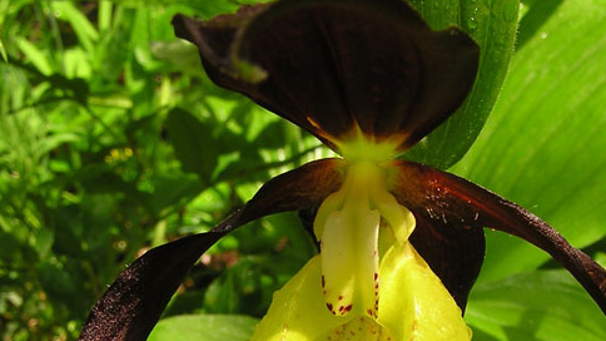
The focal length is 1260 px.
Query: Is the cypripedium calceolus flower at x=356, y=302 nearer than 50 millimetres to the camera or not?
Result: No
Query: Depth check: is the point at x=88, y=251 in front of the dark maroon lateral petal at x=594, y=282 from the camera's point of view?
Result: No
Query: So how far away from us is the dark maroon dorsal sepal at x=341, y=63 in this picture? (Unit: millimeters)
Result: 115 millimetres
